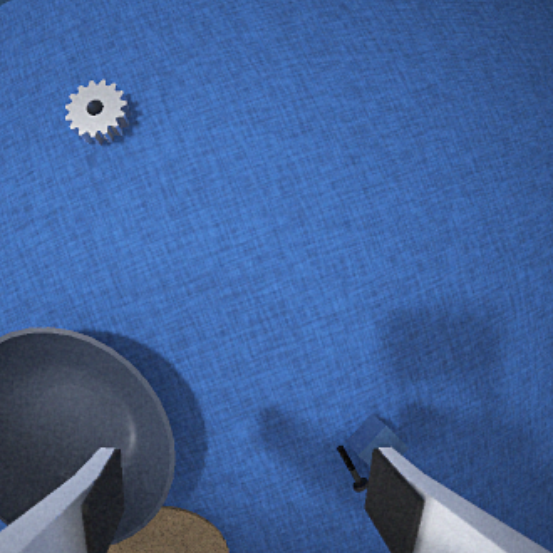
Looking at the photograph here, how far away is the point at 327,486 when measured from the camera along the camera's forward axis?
277 mm

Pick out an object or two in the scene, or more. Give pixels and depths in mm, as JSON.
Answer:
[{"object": "bowl", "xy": [57, 423], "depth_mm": 242}, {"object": "block", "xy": [374, 438], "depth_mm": 254}, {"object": "bolt", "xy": [352, 470], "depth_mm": 271}, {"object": "gear", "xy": [94, 104], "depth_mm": 241}]

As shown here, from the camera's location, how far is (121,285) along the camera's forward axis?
0.255m

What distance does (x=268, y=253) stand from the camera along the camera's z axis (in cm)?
27.0

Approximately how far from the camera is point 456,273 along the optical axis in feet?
0.959

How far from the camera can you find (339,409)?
0.278 m

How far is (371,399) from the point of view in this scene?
0.923 ft

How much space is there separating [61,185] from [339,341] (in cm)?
21.0

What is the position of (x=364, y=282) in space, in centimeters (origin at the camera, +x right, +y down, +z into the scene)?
(5.9, 0.3, 28.0)

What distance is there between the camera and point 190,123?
0.262m

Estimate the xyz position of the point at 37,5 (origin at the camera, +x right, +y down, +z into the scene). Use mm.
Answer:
(-170, -216, 244)

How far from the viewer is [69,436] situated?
24.4cm
